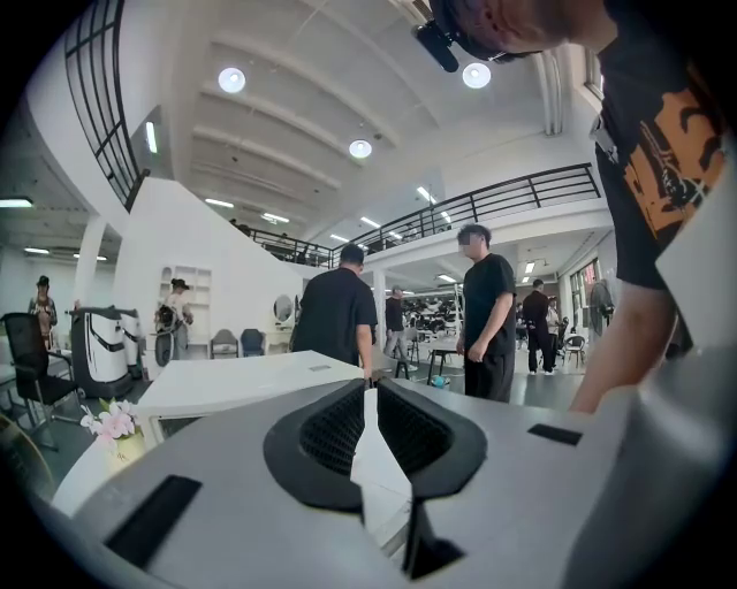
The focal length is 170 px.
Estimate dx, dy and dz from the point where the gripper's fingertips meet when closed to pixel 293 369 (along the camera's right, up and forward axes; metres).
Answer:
(-0.181, -0.119, 0.246)

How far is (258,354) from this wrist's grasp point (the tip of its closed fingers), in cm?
367.8

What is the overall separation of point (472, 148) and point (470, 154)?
0.149 m

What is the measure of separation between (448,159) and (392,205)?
6.394 feet

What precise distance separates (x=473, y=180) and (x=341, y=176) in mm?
3551

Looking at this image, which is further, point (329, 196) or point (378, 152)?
point (329, 196)

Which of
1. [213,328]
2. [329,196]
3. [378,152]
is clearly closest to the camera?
[213,328]

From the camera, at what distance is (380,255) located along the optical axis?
13.934 ft

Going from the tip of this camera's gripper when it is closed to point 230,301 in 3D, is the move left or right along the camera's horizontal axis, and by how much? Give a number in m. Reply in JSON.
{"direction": "left", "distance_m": 2.563}

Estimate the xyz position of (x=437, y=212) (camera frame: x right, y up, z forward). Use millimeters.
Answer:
(1591, 1937, 3728)

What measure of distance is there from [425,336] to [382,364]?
2256 millimetres

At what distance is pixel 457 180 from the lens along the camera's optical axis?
3.369m

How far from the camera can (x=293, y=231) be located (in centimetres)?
605.6

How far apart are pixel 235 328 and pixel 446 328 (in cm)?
421.2

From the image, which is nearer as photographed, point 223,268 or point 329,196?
point 223,268

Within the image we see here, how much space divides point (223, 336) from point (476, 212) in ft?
18.117

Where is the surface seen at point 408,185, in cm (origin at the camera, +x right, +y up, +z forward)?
(102.8, 289.0, 413.0)

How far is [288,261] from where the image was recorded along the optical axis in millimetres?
4787

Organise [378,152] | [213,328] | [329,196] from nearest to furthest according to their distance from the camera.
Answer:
[213,328] < [378,152] < [329,196]

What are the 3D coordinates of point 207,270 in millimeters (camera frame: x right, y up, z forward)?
(-2856, 410, 2403)

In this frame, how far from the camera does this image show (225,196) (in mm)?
4202

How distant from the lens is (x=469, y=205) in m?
3.253

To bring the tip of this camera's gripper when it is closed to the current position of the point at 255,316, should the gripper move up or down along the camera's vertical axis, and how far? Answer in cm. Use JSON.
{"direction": "down", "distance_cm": 39.6}

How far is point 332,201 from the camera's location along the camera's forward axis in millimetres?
5169

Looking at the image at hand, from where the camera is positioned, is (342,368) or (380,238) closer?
(342,368)

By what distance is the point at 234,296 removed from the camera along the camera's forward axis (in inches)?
108.61

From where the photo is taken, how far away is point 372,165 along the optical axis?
3943 millimetres
